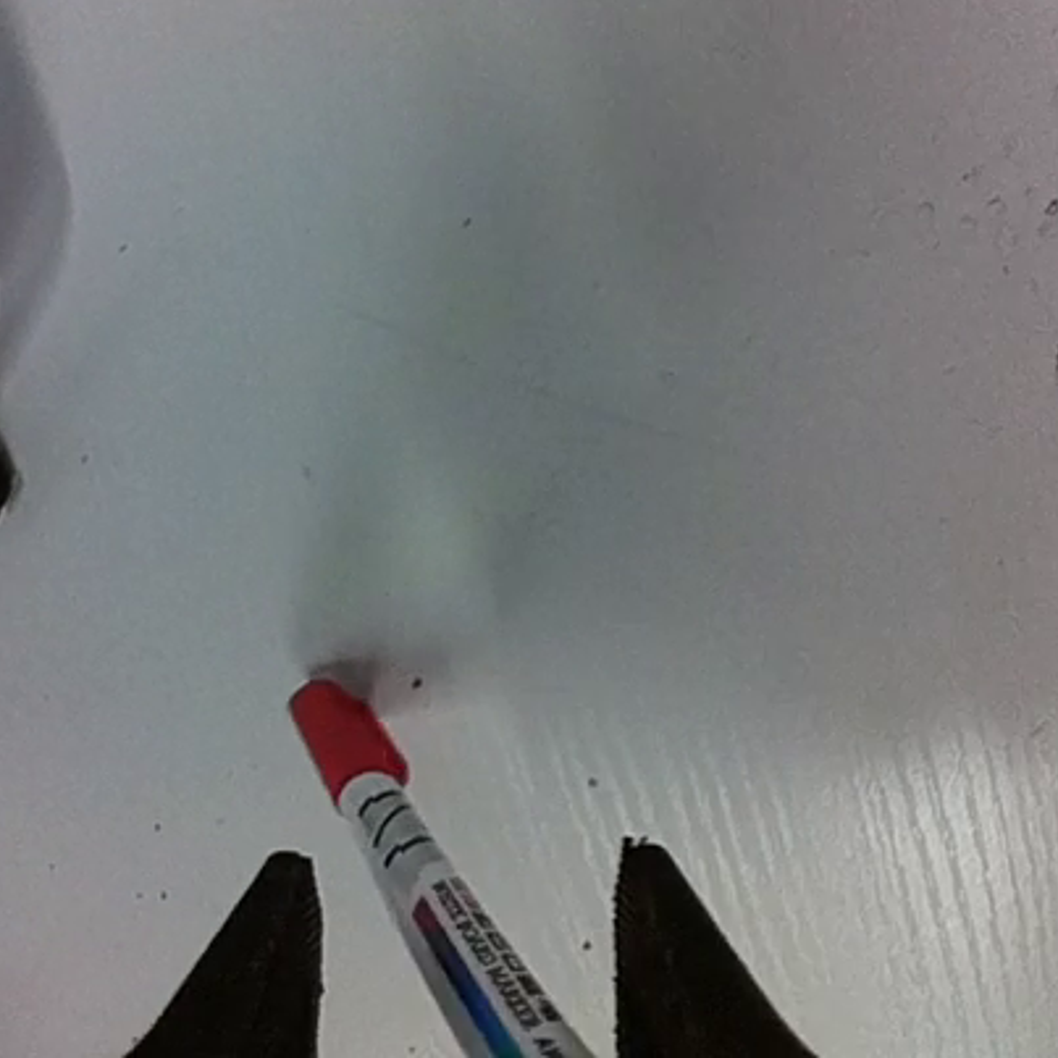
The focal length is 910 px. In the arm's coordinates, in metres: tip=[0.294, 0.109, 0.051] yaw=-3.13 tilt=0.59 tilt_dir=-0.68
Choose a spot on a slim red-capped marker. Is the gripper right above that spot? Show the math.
Slim red-capped marker: pixel (410, 836)
Spot straight below the gripper: (639, 716)
Offset right in the image ≈ -0.021 m
Offset up in the image ≈ -0.008 m
Image right, in the arm's axes = (cos(yaw), sin(yaw)) = (cos(-3.13), sin(-3.13)) = (-1.000, -0.012)
Image up, in the arm's axes = (-sin(yaw), cos(yaw)) = (0.012, -1.000)
Move = offset right * image right + offset up * image up = -0.021 * (-1.000, -0.012) + (-0.008) * (0.012, -1.000) = (0.021, 0.008) m
New position = tip + move = (0.294, 0.109) + (0.021, 0.008) = (0.315, 0.117) m
Length of the move = sqrt(0.021^2 + 0.008^2) = 0.022 m
Lined up (within 0.02 m)? 0.022 >= 0.02, so no
